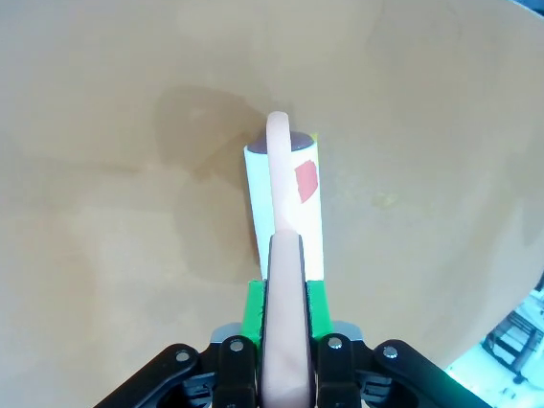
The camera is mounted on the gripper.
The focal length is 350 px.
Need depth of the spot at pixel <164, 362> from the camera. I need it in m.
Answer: Approximately 0.096 m.
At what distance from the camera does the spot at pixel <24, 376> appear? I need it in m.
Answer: Approximately 0.191 m.
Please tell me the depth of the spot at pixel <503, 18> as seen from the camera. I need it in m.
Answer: Approximately 0.317 m.
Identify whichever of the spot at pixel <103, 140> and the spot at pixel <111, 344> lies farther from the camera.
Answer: The spot at pixel <111, 344>.
